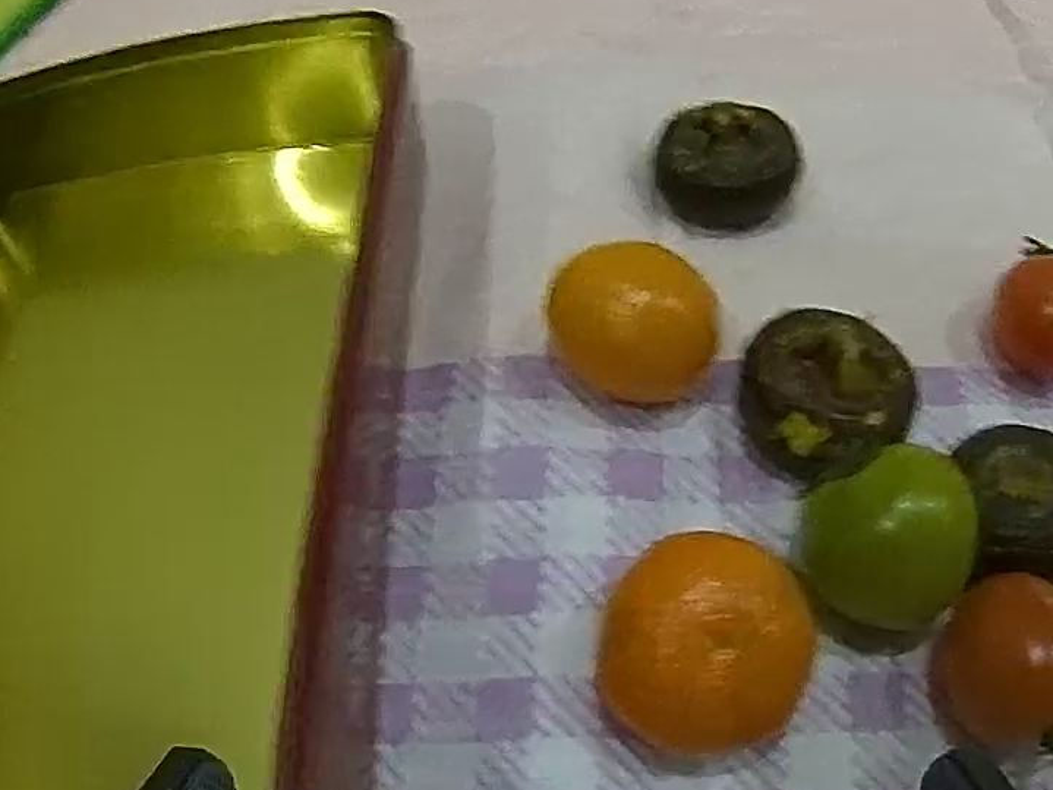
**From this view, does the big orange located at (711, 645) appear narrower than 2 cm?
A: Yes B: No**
B

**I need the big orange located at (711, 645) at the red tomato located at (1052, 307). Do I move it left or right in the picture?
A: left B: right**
B

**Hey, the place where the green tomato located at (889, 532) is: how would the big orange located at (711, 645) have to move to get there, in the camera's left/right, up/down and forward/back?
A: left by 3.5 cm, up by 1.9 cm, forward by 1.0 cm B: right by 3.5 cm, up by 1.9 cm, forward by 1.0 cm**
B

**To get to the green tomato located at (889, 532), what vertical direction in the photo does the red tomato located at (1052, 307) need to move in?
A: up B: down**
B

